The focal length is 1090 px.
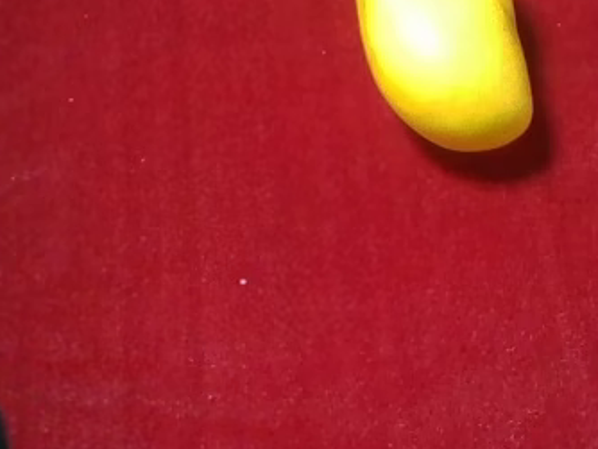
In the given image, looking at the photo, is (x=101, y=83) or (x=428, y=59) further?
(x=101, y=83)

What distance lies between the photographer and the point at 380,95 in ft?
1.569

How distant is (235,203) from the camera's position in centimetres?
45.7

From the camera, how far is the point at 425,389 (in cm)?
39.3

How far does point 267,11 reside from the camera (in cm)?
52.2

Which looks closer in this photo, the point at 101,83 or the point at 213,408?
the point at 213,408

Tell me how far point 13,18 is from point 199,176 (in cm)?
14.8

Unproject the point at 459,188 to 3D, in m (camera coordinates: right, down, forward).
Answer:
(0.065, -0.015, 0.442)

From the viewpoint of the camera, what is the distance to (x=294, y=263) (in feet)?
1.425

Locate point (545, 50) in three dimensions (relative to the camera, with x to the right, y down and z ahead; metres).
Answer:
(0.110, -0.077, 0.477)

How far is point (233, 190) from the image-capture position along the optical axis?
0.462 meters

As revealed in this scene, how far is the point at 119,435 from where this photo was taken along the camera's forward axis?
0.404 m

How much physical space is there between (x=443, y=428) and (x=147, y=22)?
256 mm

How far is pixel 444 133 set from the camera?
1.362 feet

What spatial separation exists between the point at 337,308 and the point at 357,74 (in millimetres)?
123

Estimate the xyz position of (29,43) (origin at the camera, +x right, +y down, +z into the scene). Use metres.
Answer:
(-0.128, -0.087, 0.534)

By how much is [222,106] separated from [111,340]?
0.121 metres

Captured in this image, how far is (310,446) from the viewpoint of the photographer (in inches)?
15.28

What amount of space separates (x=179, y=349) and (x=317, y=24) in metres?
0.177

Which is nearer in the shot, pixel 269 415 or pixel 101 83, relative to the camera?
pixel 269 415

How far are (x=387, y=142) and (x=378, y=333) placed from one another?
0.093 m
